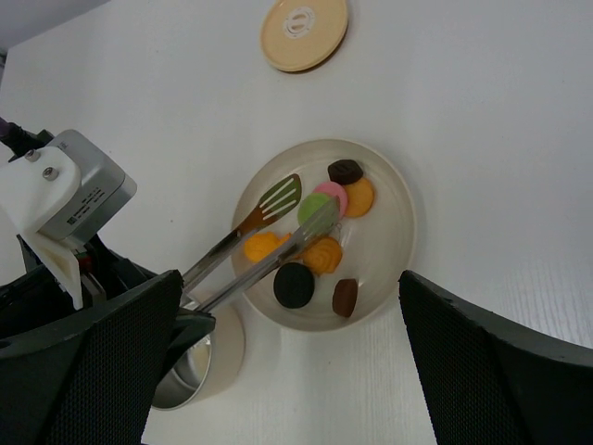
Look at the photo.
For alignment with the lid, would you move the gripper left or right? right
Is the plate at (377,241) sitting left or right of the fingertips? right
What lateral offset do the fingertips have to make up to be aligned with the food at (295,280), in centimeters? 0.3 centimetres right
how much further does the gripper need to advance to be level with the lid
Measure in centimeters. about 38.8 centimetres
